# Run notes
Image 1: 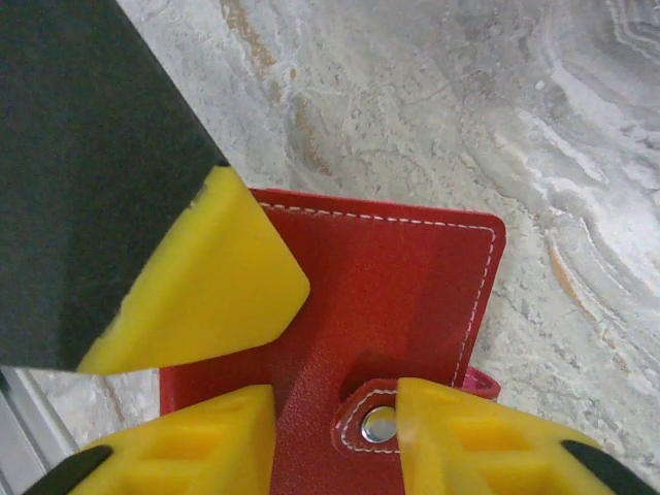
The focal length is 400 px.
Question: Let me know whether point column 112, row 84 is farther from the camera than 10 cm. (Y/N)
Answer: N

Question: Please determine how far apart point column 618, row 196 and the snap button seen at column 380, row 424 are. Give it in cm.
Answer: 9.1

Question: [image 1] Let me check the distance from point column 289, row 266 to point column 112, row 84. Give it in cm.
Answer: 4.1

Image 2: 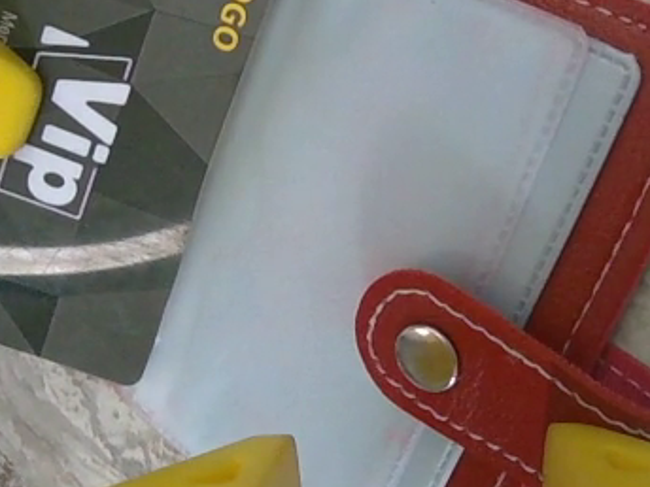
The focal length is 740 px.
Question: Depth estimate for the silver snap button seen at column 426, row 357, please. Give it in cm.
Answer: 9.8

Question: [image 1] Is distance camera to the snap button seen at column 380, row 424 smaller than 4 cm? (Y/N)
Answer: N

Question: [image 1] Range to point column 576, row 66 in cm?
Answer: 12.0

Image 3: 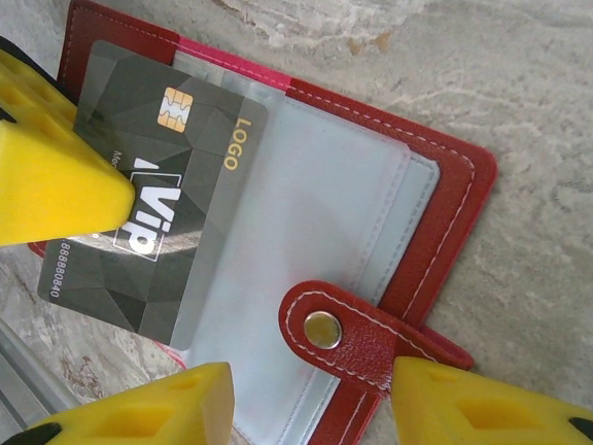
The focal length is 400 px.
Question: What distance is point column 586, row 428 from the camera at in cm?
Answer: 5.9

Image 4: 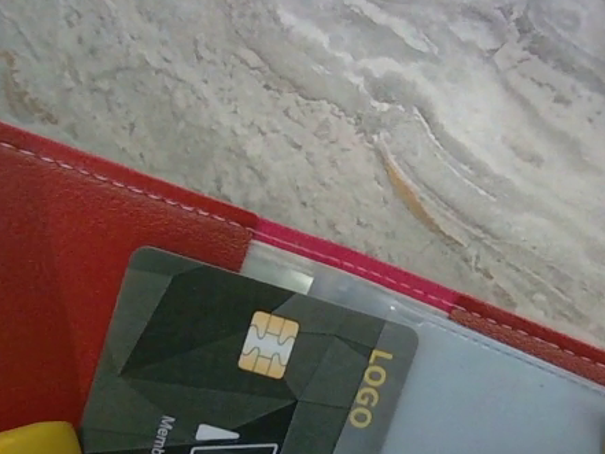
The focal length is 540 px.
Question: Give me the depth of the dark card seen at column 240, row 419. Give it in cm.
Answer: 9.8

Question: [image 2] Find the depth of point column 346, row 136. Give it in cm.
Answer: 11.4

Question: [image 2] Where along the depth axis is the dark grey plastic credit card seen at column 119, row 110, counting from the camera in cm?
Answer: 12.6

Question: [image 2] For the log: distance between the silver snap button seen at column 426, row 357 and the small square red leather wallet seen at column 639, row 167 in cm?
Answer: 3.7

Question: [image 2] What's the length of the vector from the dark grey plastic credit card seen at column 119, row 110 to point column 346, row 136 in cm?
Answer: 4.0

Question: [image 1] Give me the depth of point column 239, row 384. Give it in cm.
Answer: 9.0

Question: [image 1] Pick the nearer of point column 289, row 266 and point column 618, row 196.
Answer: point column 289, row 266

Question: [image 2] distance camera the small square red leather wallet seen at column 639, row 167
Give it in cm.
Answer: 8.7

